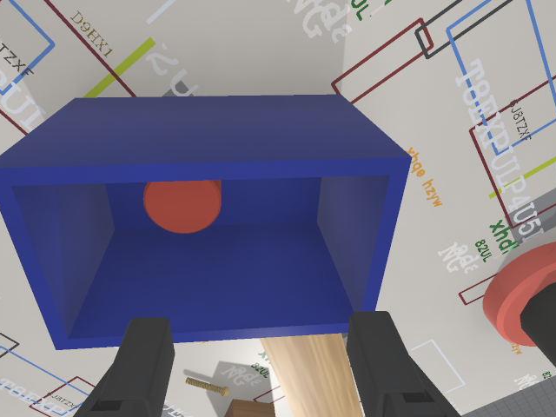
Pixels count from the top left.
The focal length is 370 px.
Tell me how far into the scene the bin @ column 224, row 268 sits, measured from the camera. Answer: 7.5 inches.
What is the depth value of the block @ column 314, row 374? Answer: 9.6 inches.
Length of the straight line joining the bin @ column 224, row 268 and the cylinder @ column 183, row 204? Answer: 1.7 inches.
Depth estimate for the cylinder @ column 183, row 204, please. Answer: 6.6 inches.
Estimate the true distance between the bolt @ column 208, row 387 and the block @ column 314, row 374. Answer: 4.2 inches.
